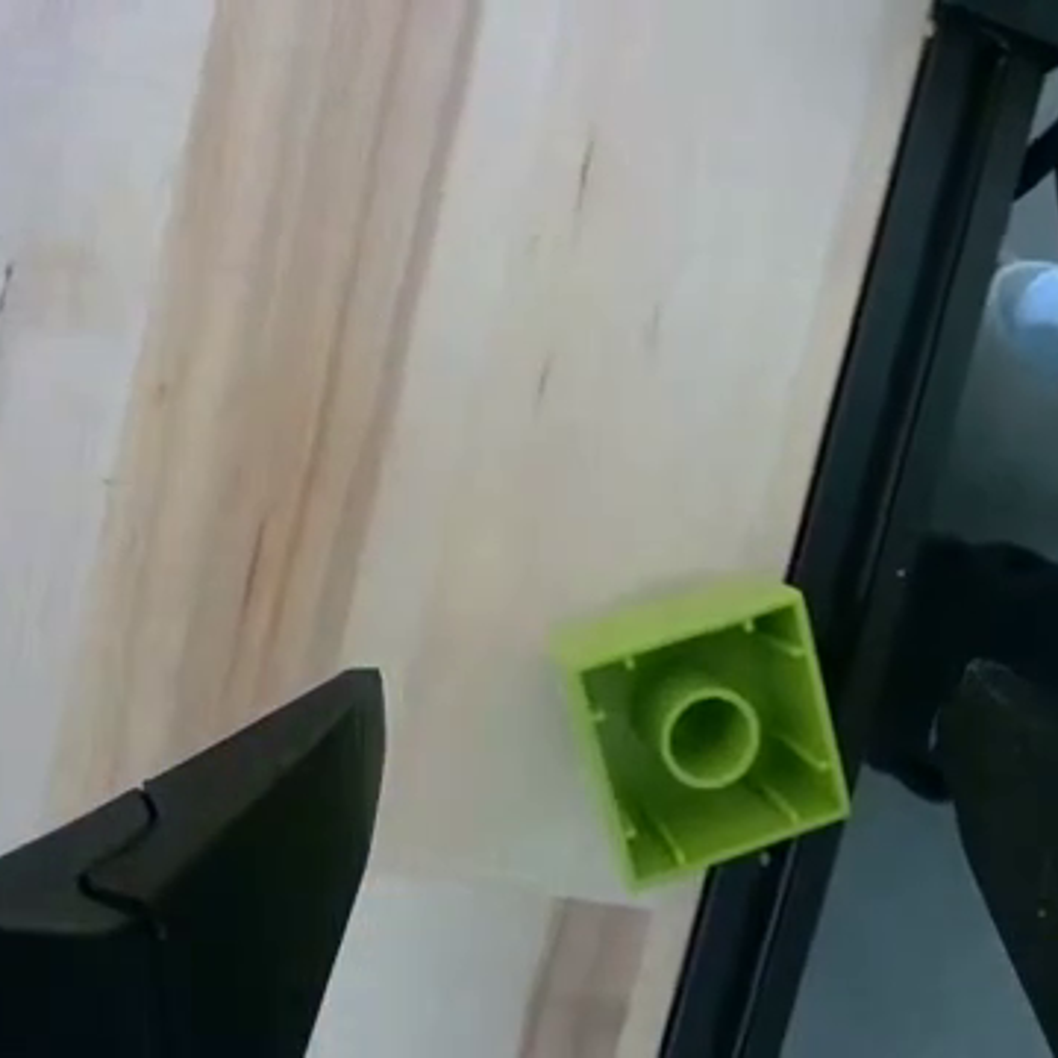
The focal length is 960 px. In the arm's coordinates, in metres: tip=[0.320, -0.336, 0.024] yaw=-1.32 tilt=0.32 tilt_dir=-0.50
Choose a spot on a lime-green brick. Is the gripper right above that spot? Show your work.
Lime-green brick: pixel (706, 730)
Going straight down, the gripper lands at: (615, 659)
Error right in the picture ≈ 0.011 m
Error up in the picture ≈ -0.009 m
Picture right, in the arm's axes = (cos(yaw), sin(yaw)) = (cos(-1.32), sin(-1.32)) = (0.248, -0.969)
Picture up, in the arm's axes = (-sin(yaw), cos(yaw)) = (0.969, 0.248)
Move = error right × picture right + error up × picture up = 0.011 × (0.248, -0.969) + (-0.009) × (0.969, 0.248) = (-0.006, -0.013) m
New position = tip + move = (0.320, -0.336) + (-0.006, -0.013) = (0.314, -0.349) m
Length of the move = √((-0.006)² + (-0.013)²) = 0.014 m
Lined up (within 0.02 m)? 0.014 < 0.02, so yes
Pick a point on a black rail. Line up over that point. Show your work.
Black rail: pixel (862, 504)
Going straight down, the gripper lands at: (615, 659)
Error right in the picture ≈ 0.043 m
Error up in the picture ≈ 0.020 m
Picture right, in the arm's axes = (cos(yaw), sin(yaw)) = (cos(-1.32), sin(-1.32)) = (0.248, -0.969)
Picture up, in the arm's axes = (-sin(yaw), cos(yaw)) = (0.969, 0.248)
Move = error right × picture right + error up × picture up = 0.043 × (0.248, -0.969) + 0.020 × (0.969, 0.248) = (0.030, -0.037) m
New position = tip + move = (0.320, -0.336) + (0.030, -0.037) = (0.350, -0.373) m
Length of the move = √(0.030² + (-0.037)²) = 0.048 m
Lined up to begin with (within 0.02 m)? 0.048 ≥ 0.02, so no
